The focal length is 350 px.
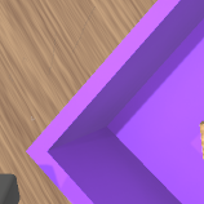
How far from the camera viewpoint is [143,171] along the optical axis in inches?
8.31

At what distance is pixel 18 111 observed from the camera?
9.81 inches

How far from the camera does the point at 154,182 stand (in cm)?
20.8

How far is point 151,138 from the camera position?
0.216 m

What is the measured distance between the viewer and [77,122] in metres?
0.157

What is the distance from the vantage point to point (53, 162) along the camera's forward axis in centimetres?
15.4
